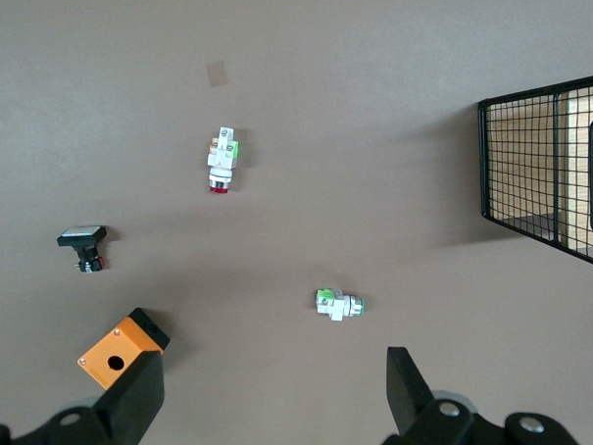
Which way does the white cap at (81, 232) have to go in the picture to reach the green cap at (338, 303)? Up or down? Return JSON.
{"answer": "down"}
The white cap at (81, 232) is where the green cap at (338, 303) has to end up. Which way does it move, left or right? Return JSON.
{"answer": "left"}
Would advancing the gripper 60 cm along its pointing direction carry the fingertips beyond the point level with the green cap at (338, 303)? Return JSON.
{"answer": true}
